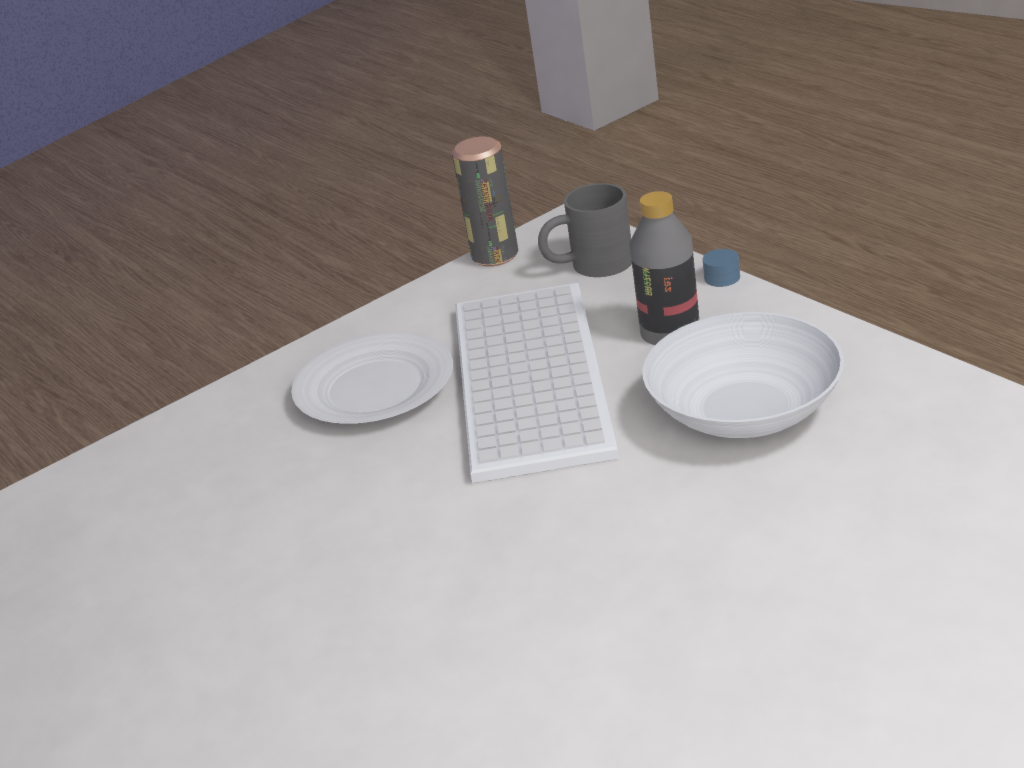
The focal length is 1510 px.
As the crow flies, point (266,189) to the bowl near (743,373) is 2.81 m.
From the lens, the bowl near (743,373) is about 1.39 m away.
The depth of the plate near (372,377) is 1.49 m.
